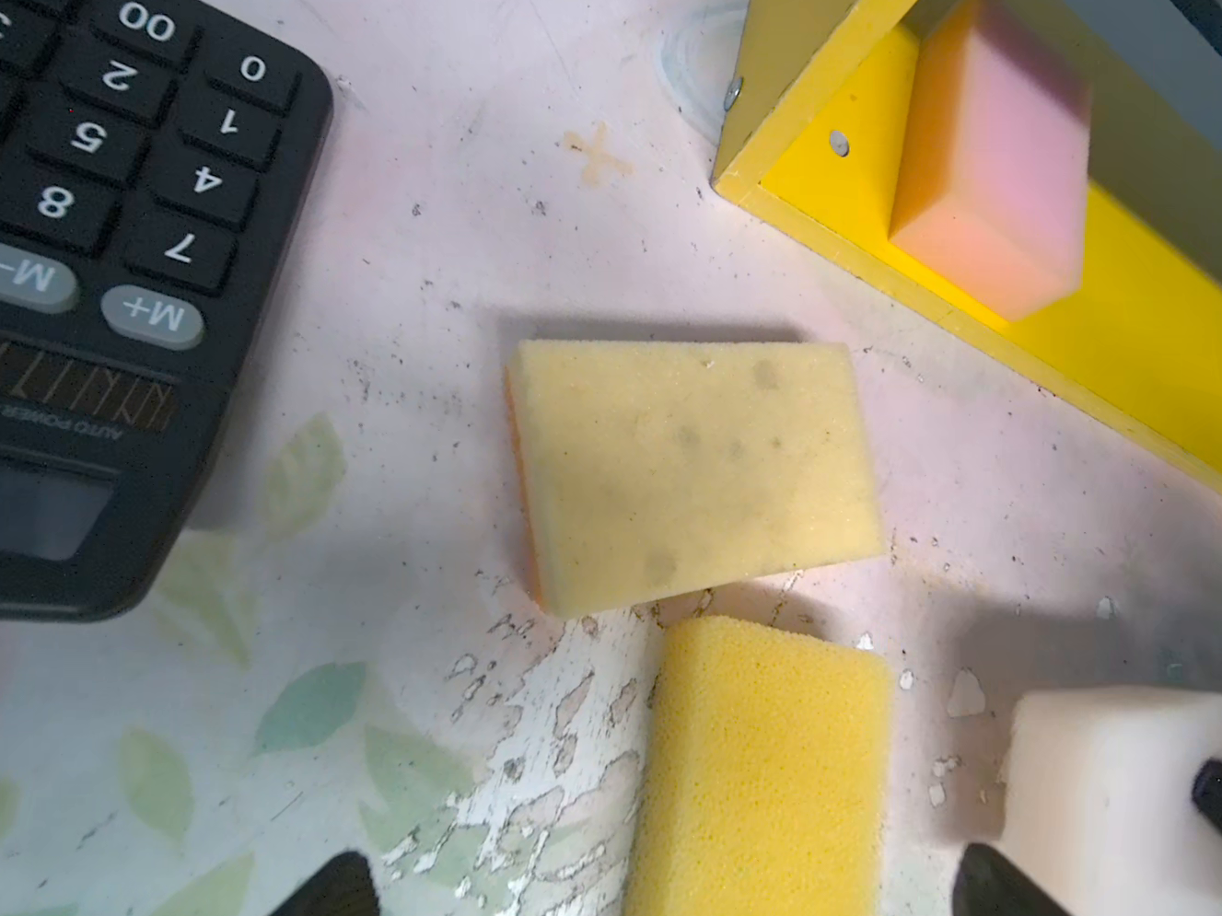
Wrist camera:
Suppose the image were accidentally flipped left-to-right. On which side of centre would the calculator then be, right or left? right
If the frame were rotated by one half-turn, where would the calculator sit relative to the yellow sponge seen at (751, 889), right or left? right
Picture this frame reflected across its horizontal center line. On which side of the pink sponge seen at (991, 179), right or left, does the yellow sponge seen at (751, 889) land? left
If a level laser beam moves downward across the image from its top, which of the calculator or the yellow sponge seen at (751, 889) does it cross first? the calculator
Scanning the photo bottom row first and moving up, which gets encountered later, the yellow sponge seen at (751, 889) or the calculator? the calculator
